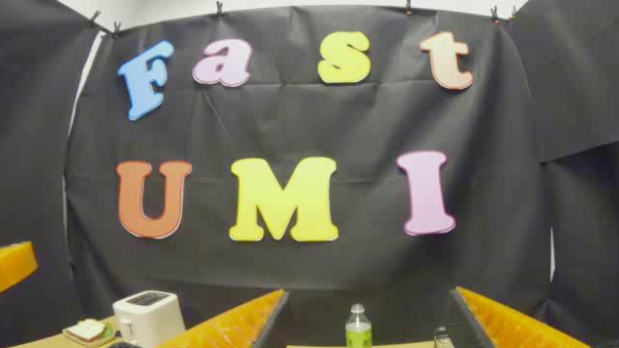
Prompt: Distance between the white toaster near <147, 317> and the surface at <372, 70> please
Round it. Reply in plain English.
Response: The white toaster near <147, 317> and the surface at <372, 70> sit about 118 centimeters from each other.

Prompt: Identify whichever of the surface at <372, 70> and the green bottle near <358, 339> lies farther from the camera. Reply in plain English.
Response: In terms of distance to the camera, between the surface at <372, 70> and the green bottle near <358, 339> the larger belongs to the surface at <372, 70>.

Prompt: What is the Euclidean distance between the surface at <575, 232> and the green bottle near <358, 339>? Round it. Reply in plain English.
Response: The surface at <575, 232> and the green bottle near <358, 339> are 73 centimeters apart.

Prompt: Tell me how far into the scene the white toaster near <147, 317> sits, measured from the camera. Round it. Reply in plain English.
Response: The camera depth at the white toaster near <147, 317> is 65 centimeters.

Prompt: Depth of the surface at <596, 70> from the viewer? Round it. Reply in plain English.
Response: Along the camera's viewing axis, the surface at <596, 70> is 57 centimeters out.

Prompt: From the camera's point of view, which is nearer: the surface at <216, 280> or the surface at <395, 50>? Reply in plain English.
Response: Depth-wise, of the surface at <216, 280> and the surface at <395, 50>, the nearer is the surface at <216, 280>.

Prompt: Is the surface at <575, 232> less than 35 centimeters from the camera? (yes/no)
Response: no

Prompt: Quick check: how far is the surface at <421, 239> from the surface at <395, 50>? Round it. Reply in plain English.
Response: The direct distance between the surface at <421, 239> and the surface at <395, 50> works out to 83 centimeters.

